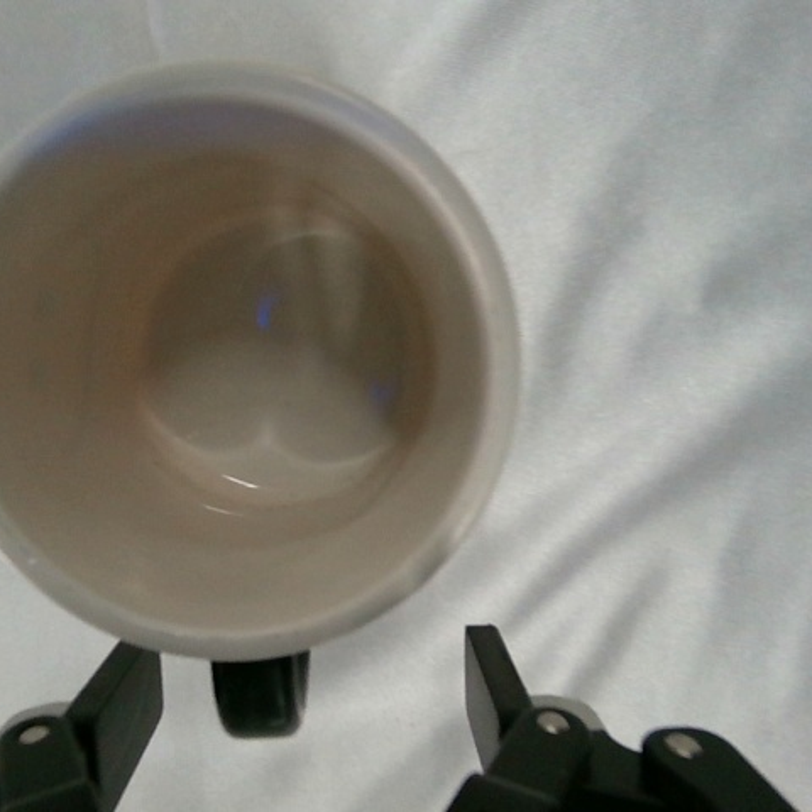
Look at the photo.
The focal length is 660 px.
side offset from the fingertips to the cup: left 2.3 centimeters
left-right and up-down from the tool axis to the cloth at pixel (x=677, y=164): right 9.9 centimeters, up 12.4 centimeters
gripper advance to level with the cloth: 2.7 centimeters
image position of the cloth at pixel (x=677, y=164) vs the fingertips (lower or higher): higher
